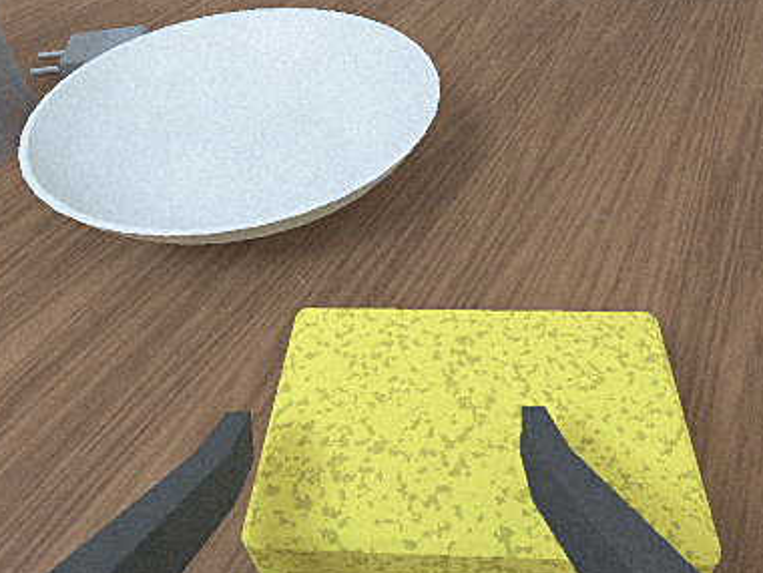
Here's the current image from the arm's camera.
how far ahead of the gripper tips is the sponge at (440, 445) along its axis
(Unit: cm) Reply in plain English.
In the pointing direction, the distance still to close between the jaws and the sponge at (440, 445) is 0.9 centimeters.
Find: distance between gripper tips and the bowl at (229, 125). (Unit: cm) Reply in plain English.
The gap from the gripper tips to the bowl at (229, 125) is around 21.2 centimeters.
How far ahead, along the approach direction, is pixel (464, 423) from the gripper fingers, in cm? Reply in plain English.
Only counting the approach direction, pixel (464, 423) is forward of the fingertip plane by 1.3 centimeters.
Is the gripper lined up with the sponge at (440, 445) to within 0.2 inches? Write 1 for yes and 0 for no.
0
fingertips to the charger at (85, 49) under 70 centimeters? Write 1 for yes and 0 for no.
1
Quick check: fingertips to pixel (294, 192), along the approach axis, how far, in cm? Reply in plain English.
To be level with pixel (294, 192), the gripper must still advance 13.9 centimeters.
